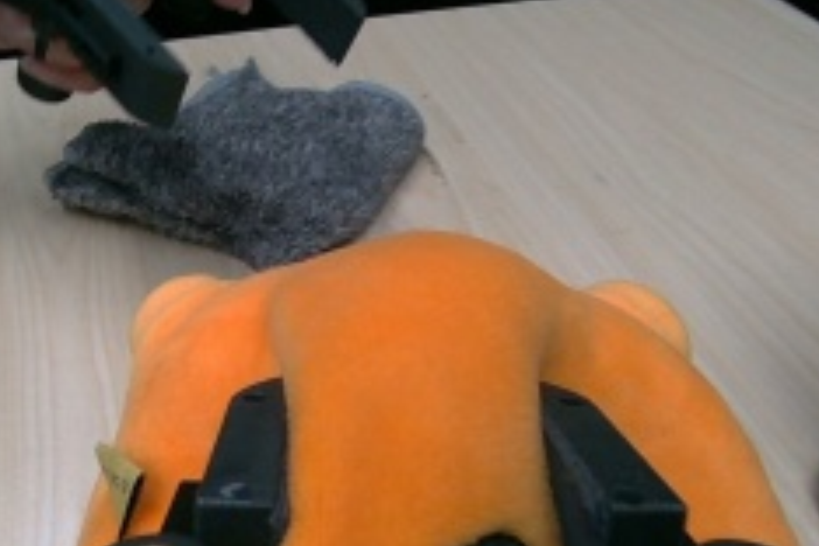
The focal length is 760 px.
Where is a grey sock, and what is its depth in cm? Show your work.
Location: (264, 180)
Endpoints: (74, 137), (392, 188)
Size in pixels = √((392 - 74)² + (188 - 137)²) = 322 px
Physical size ≈ 14.9 cm
Depth = focal length × physical size / size in pixels = 760 × 14.9 / 322 = 35.2 cm
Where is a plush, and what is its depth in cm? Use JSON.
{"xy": [414, 330], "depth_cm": 8.8}
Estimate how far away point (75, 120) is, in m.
0.434
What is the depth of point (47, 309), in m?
0.327
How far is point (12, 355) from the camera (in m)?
0.308
